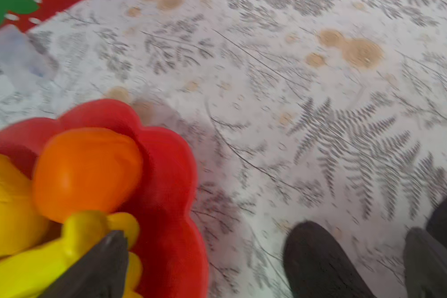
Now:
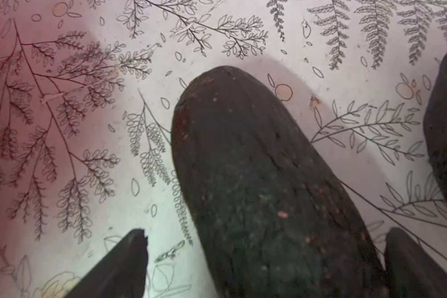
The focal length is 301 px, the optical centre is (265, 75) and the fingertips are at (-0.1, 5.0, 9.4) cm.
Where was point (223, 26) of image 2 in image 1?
[297, 185]
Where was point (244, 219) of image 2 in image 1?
out of view
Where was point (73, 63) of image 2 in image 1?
[208, 203]
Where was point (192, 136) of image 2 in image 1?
[300, 263]
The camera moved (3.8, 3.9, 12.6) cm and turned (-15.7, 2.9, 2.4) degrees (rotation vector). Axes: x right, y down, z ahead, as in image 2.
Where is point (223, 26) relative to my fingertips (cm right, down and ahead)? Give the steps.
Match in image 1: (297, 185)
Lens distortion: small, but non-square pixels can throw off triangulation
Depth by eye ≈ 15.7 cm
Right of the camera ≈ -2.2 cm
Down from the camera ≈ -2.4 cm
Offset = (right, down, depth) − fingertips = (-2.2, -2.4, 15.7) − (-0.1, 5.0, 9.4) = (-2.1, -7.4, 6.3) cm
Is that point where the fingertips would close? no
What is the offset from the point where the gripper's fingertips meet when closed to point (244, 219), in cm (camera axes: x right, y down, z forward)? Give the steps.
Match in image 1: out of view, so can't triangulate
Depth by eye ≈ 8.2 cm
Right of the camera ≈ -0.6 cm
Down from the camera ≈ 3.7 cm
Offset = (right, down, depth) − fingertips = (-0.6, 3.7, 8.2) − (-0.1, 5.0, 9.4) = (-0.5, -1.3, -1.2) cm
Is that point where the fingertips would close? maybe
